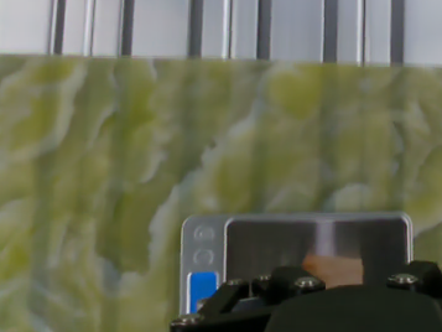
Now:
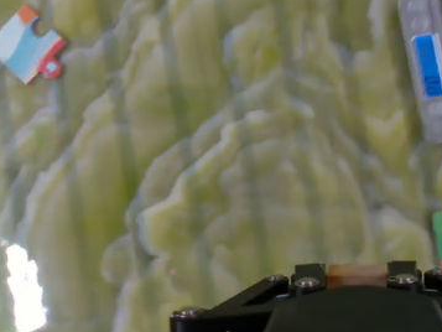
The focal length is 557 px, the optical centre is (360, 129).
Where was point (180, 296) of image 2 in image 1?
out of view
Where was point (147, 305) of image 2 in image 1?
out of view
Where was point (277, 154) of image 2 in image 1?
out of view
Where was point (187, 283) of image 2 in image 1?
out of view
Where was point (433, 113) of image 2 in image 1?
out of view
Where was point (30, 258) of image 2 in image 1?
out of view
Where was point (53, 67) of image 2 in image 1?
out of view
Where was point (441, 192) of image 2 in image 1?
out of view
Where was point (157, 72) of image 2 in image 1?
out of view
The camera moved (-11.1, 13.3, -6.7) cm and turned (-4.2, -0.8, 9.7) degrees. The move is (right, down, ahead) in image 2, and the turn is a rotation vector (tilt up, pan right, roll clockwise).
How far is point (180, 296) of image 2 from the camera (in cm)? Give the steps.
Same point in image 1: out of view, so can't triangulate
Depth by eye ~ 38.4 cm
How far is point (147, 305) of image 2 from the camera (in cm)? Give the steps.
Same point in image 1: out of view, so can't triangulate
Depth by eye ~ 38.4 cm
